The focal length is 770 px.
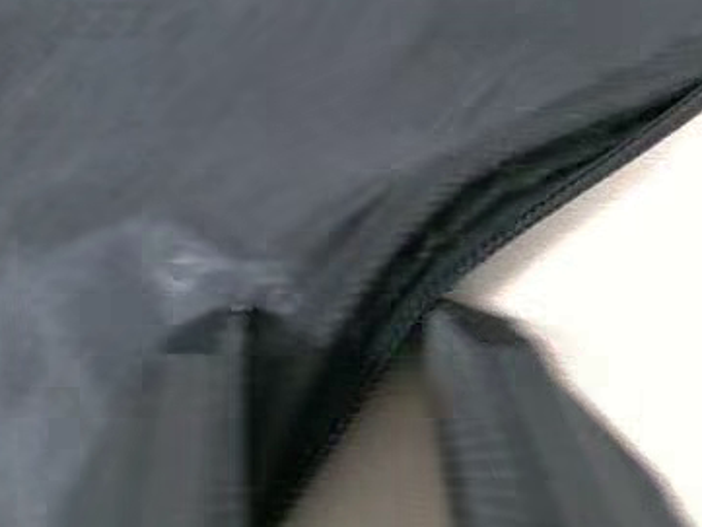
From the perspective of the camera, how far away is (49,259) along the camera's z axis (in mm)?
118

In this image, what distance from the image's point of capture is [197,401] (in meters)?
0.073

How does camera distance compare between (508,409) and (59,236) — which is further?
(59,236)

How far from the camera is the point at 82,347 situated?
0.110 meters

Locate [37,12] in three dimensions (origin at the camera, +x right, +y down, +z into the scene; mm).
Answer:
(-63, -51, 148)

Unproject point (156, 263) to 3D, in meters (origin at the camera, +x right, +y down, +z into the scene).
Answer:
(-0.029, 0.000, 0.112)

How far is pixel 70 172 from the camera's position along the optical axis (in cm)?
12.6

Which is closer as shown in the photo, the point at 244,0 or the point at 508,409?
the point at 508,409

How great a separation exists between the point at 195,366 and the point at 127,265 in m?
0.040

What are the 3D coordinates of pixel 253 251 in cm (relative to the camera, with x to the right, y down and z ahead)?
(-1.4, -0.2, 10.8)

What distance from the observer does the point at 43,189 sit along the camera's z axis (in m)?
0.125

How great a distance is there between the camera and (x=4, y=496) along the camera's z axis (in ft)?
0.347

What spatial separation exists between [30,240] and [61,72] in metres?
0.037

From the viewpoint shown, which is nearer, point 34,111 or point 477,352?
point 477,352

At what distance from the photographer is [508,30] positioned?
0.121 metres

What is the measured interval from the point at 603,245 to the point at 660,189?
12 millimetres

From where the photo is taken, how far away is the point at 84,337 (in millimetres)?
111

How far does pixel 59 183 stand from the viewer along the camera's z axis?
0.125 metres

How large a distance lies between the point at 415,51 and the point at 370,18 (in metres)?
0.012

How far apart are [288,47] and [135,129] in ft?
0.098
